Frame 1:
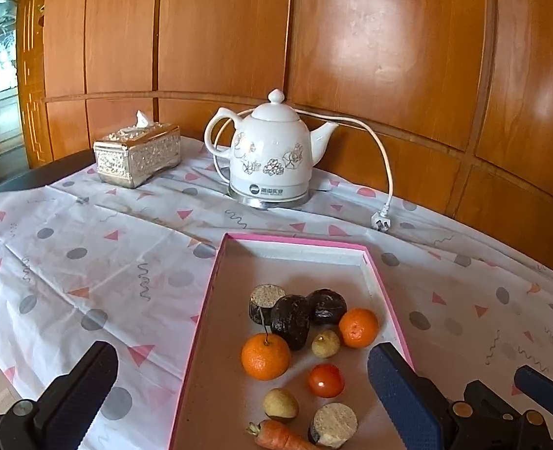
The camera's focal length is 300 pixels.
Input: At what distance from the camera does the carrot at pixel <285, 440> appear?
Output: 167 millimetres
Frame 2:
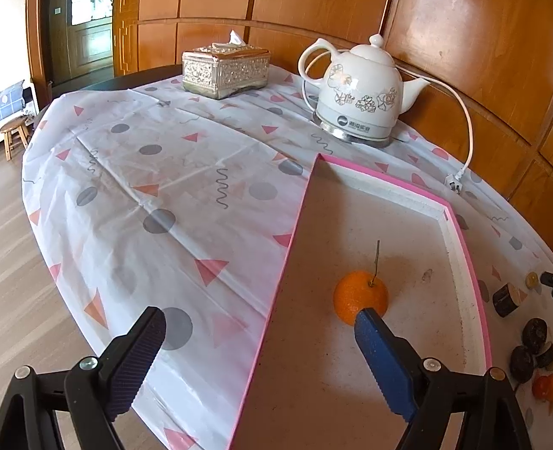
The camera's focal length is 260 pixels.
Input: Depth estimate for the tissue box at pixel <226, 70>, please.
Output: 438 millimetres
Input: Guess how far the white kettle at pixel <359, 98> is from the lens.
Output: 363 millimetres
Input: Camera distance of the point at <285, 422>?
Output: 122 millimetres
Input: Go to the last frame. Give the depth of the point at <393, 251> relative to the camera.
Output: 241 millimetres
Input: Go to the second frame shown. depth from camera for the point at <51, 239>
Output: 196 millimetres
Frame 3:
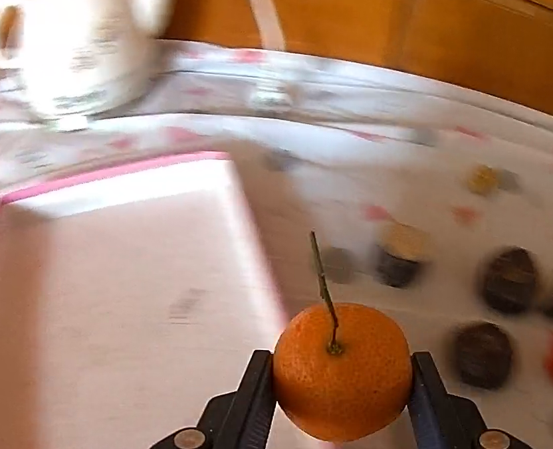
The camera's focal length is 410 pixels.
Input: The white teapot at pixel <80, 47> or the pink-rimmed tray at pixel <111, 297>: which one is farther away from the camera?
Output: the white teapot
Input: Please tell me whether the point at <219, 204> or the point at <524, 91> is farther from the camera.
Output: the point at <524, 91>
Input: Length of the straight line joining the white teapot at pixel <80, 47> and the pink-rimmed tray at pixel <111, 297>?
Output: 255 millimetres
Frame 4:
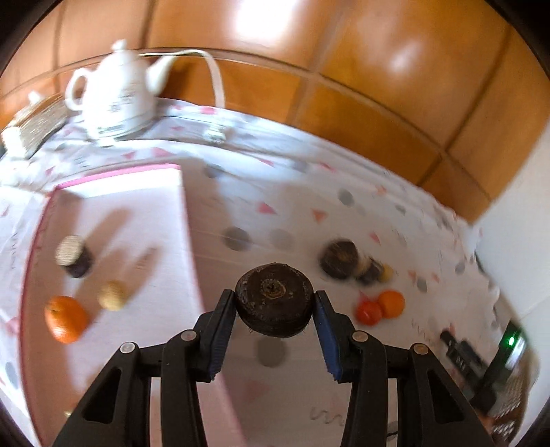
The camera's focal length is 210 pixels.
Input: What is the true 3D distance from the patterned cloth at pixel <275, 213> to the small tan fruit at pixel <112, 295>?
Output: 209 millimetres
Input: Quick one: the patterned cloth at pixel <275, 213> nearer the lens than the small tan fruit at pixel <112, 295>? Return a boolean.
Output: false
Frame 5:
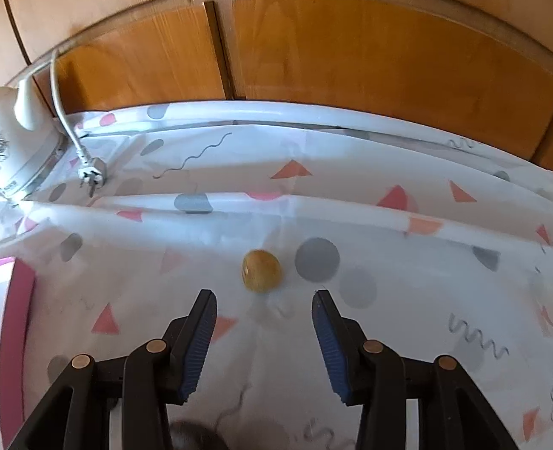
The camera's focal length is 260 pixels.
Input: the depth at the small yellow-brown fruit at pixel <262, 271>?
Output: 157 millimetres
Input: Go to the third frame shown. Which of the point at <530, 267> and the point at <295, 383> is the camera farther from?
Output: the point at <530, 267>
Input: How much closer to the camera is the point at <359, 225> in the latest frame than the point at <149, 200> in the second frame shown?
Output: 59 millimetres
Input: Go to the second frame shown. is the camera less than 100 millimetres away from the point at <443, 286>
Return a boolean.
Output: false
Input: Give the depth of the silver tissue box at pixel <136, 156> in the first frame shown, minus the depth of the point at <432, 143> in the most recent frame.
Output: 310 millimetres
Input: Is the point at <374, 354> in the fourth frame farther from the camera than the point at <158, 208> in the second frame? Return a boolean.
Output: false
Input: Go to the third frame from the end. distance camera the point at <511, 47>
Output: 404 millimetres
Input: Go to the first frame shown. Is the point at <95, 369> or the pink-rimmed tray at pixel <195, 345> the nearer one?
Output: the point at <95, 369>
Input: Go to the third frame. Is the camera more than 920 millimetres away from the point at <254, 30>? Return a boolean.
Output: false
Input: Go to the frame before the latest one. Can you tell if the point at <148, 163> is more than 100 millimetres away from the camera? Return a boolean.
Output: true
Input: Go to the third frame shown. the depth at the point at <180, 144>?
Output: 335 millimetres
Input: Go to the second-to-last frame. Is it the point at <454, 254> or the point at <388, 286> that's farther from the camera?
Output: the point at <454, 254>
